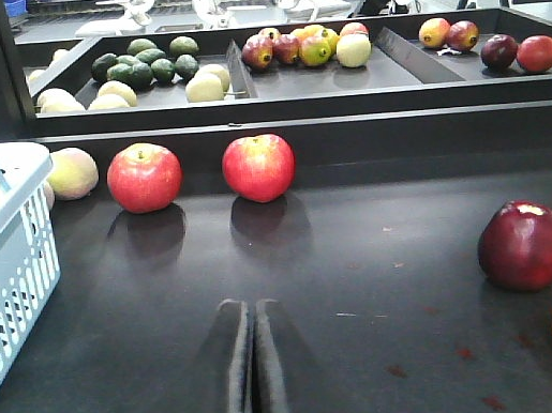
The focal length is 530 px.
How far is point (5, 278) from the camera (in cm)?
45.8
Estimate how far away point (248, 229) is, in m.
0.679
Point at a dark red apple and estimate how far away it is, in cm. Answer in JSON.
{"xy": [523, 245], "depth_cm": 49.2}
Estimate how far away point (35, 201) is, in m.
0.523
